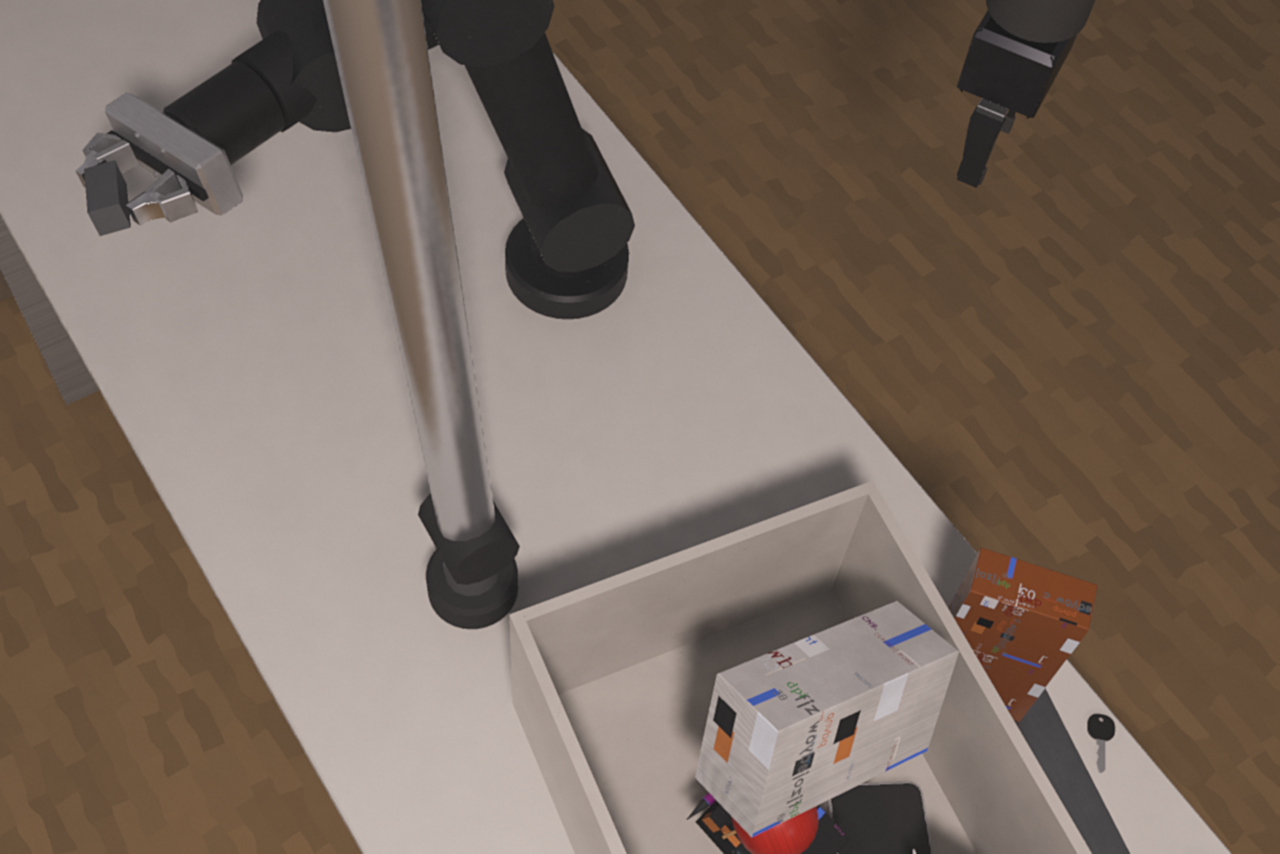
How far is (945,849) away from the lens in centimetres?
119.3

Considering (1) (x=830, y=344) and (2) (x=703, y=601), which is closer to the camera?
(2) (x=703, y=601)

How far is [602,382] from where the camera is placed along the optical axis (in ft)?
4.621

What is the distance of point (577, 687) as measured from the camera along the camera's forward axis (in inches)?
49.03

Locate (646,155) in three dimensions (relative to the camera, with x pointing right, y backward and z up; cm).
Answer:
(1.1, -250.4, 44.8)

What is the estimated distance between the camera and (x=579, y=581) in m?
1.299

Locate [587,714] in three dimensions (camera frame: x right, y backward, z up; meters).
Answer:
(-0.043, -1.234, -0.234)

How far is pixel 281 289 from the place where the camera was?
1.442m

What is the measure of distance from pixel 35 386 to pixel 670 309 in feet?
3.843

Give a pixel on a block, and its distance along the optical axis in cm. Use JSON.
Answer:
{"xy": [107, 198], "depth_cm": 114.0}

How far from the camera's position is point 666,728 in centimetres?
123.1

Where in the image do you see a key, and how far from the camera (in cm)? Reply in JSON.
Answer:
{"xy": [1101, 735], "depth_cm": 125.1}

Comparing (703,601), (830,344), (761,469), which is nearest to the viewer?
(703,601)

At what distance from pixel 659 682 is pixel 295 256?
554 mm

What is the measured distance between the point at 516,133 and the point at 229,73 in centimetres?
22.9

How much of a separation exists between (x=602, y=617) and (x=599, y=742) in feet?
0.438

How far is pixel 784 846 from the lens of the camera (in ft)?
3.426

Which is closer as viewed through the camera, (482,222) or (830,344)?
(482,222)

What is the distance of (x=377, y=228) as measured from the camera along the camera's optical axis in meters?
0.842
